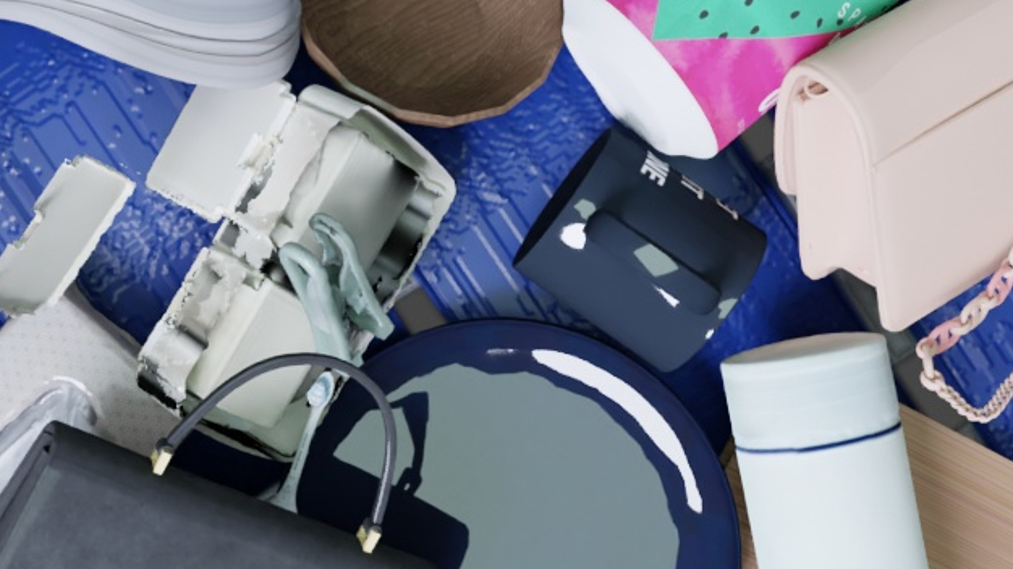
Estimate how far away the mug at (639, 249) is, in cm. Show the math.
Opposite edges: (554, 193), (726, 318)
Physical size ≈ 8.6 cm
Size in the image = √((726 − 554)² + (318 − 193)²) = 213 px
Focal length ≈ 1480 px
Distance = focal length × physical size ÷ size in the image = 1480 × 8.6 ÷ 213 = 59.8 cm
